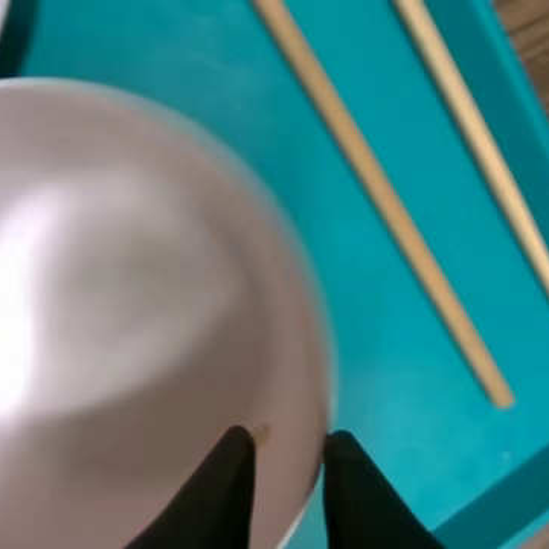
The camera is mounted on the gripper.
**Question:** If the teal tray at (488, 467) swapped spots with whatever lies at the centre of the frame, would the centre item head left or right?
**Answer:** right

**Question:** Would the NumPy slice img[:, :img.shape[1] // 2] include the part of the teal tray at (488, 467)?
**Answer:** no

